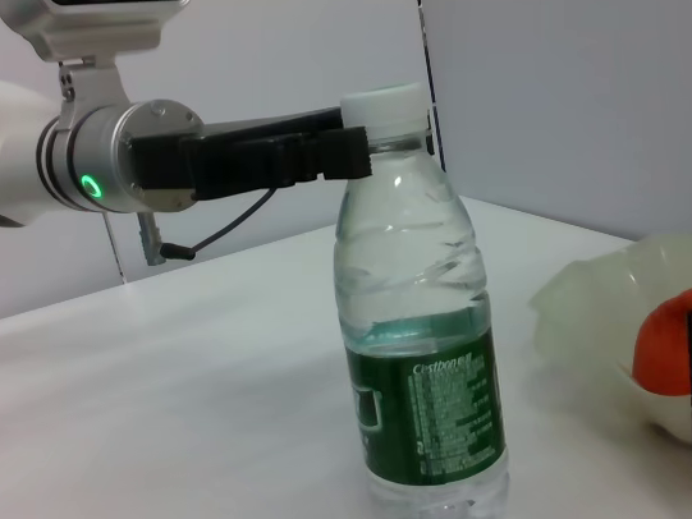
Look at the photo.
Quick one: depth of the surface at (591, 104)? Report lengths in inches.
27.3
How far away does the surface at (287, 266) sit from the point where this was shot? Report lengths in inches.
31.6
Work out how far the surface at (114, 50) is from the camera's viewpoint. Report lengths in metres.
0.390
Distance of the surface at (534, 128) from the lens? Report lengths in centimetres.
78.2
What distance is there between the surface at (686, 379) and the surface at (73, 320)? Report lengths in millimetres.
576
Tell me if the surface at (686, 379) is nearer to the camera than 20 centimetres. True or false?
false
